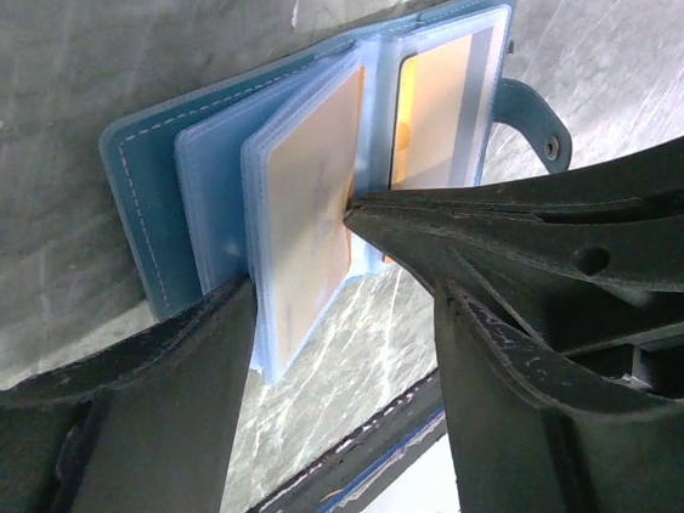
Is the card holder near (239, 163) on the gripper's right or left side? Left
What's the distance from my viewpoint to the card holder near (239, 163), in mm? ~122 mm
